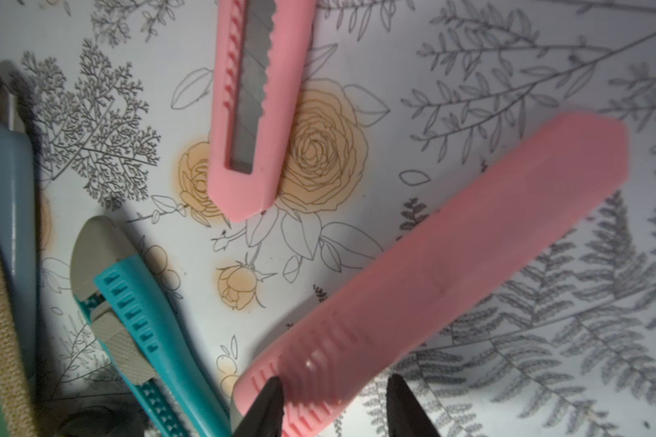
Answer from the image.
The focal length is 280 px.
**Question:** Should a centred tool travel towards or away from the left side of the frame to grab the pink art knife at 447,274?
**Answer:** Away from.

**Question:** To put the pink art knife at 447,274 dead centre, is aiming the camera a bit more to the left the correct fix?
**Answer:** No.

